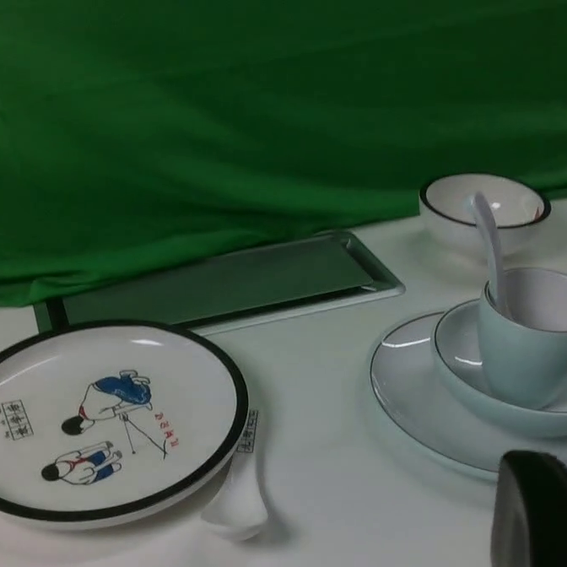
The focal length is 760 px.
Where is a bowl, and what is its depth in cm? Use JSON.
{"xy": [517, 201], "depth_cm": 70.4}
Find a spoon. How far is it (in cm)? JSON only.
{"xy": [479, 205], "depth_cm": 50.2}
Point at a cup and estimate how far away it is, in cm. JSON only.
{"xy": [532, 344], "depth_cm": 46.5}
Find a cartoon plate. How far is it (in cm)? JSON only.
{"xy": [94, 420], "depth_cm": 50.2}
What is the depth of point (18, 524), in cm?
43.8
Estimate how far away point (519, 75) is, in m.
0.747
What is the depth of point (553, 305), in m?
0.508
